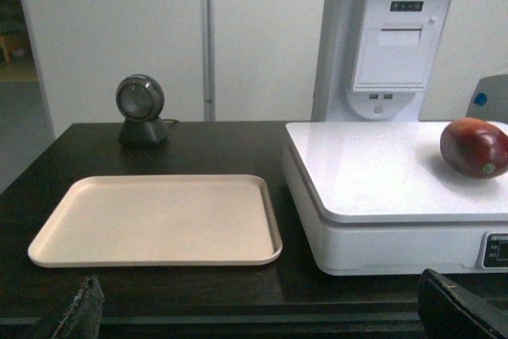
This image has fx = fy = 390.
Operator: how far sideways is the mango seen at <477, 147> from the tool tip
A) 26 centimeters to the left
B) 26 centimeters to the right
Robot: B
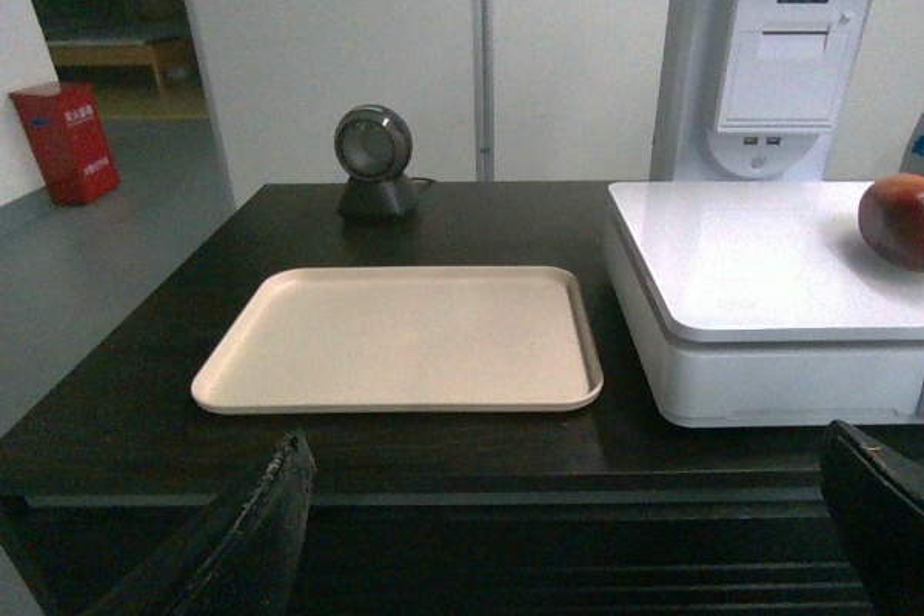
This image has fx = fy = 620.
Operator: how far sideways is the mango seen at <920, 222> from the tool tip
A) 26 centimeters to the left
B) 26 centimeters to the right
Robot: B
